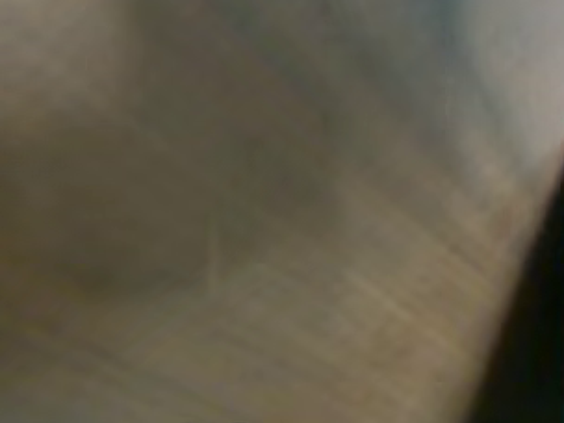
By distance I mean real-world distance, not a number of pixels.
| distance from the spot at (273, 84) to the spot at (520, 121) | 75 mm |
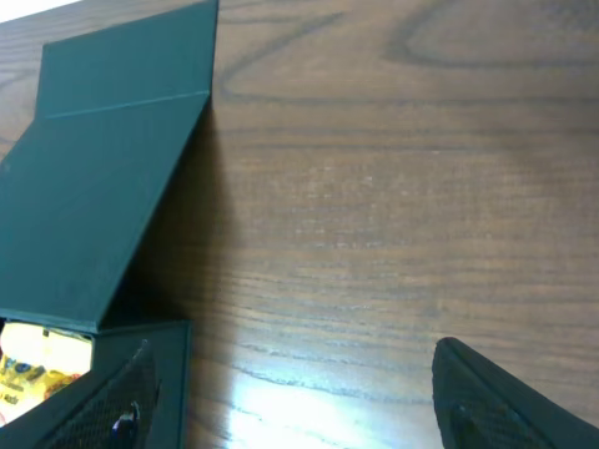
| distance from the spot at (235, 105) to the spot at (94, 238) | 131 mm |
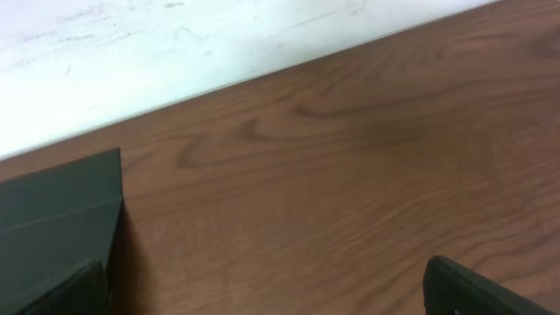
| distance from the spot at (343, 161) to the spot at (341, 213) | 66 mm |
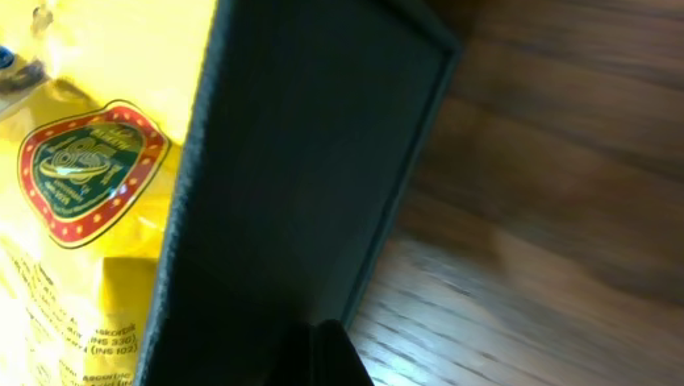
| distance from the spot at (538, 55) to the spot at (445, 262) | 54 mm |
